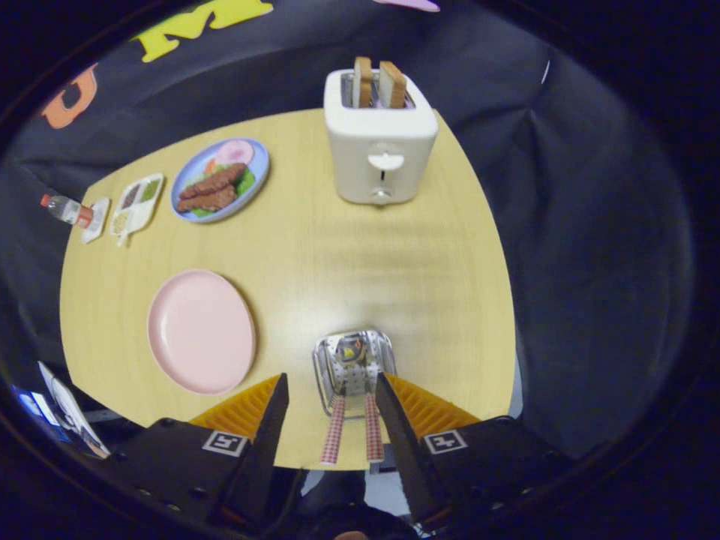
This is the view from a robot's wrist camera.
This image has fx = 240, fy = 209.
From the camera's point of view, which is nearer: the bench at (340, 255) or the point at (441, 164)?
bench at (340, 255)

From the point at (372, 189), how far is the bench at (340, 255), in cm? Digits only.
11.5

Find which of the point at (285, 100) and the point at (372, 189) lies farther from the camera.
point at (285, 100)

the point at (225, 368) further than 40 centimeters from cam
Write 1 for yes and 0 for no.
0

Give the depth of the point at (223, 178) relative to the camera. In cm, please. Digits only.
33.2

